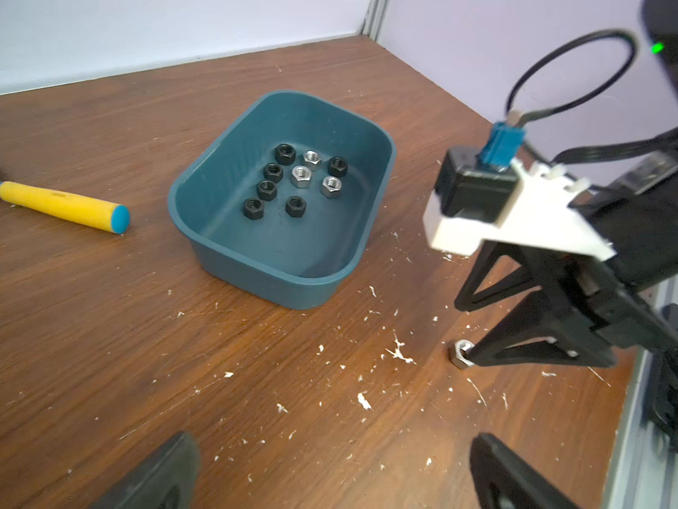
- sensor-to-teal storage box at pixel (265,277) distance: 22.1 cm
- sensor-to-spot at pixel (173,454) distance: 7.5 cm
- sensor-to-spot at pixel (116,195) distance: 29.5 cm
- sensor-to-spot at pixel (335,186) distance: 37.2 cm
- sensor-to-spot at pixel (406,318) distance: 29.1 cm
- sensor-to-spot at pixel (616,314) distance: 14.9 cm
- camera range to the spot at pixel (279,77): 51.8 cm
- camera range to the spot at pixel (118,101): 38.3 cm
